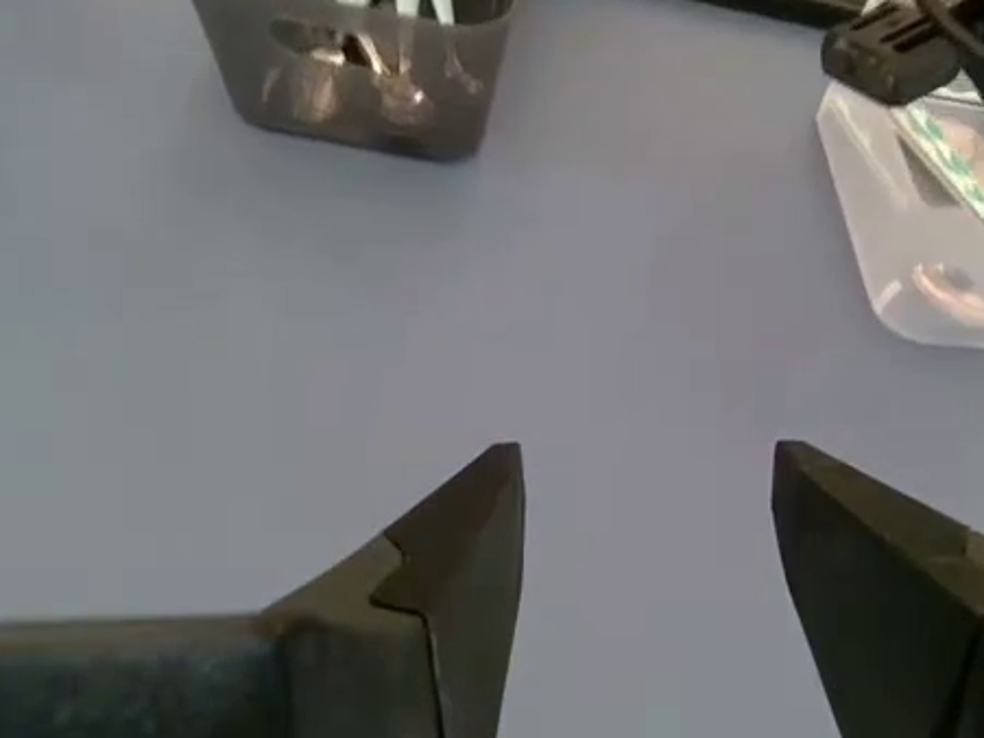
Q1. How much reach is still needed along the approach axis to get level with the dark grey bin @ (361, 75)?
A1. 23 centimeters

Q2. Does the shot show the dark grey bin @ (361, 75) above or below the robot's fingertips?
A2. above

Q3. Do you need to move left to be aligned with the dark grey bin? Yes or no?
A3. yes

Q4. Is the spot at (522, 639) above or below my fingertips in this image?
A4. below

